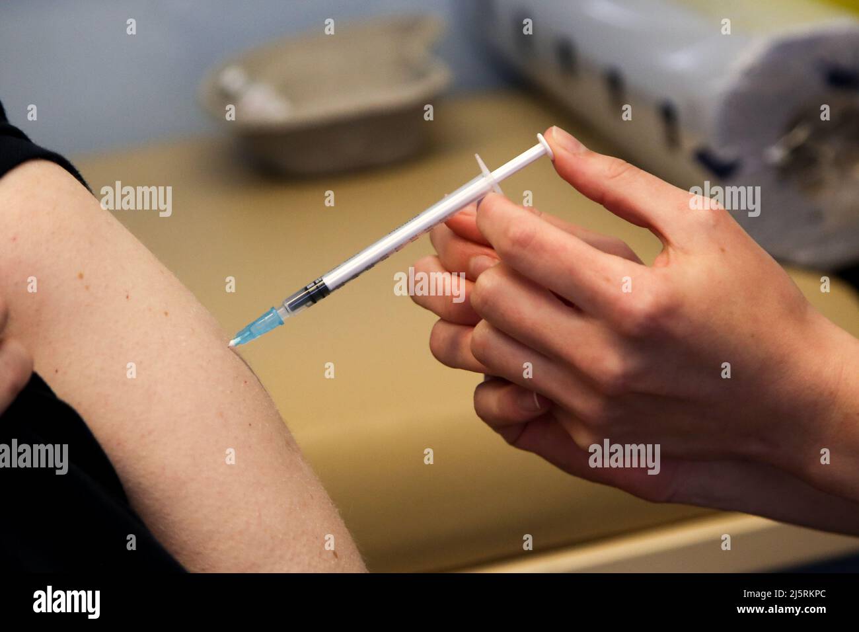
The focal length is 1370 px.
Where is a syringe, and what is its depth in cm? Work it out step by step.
Pixel: (392, 242)
Endpoints: (229, 343), (546, 145)
Apparent span = sqrt((546 - 229)**2 + (343 - 145)**2) = 374 px
Real span ~ 12.0 cm
Depth = focal length * real span / apparent span = 1370 * 12.0 / 374 = 44.0 cm
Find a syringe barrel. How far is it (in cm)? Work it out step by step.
Pixel: (406, 232)
Endpoints: (326, 285), (489, 180)
Apparent span = sqrt((489 - 326)**2 + (285 - 180)**2) = 194 px
Real span ~ 6.2 cm
Depth = focal length * real span / apparent span = 1370 * 6.2 / 194 = 43.8 cm
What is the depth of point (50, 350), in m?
0.401
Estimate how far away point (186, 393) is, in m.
0.412
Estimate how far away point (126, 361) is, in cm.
40.9
